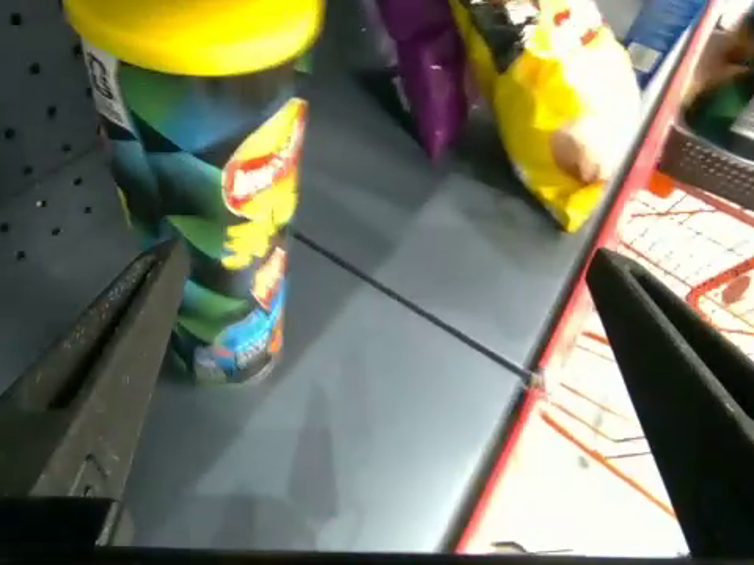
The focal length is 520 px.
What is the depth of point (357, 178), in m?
0.391
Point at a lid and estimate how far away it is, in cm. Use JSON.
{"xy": [201, 38], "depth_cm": 12.0}
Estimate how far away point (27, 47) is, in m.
0.229
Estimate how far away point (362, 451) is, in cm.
27.3
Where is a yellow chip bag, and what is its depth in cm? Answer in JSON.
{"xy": [547, 55], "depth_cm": 35.5}
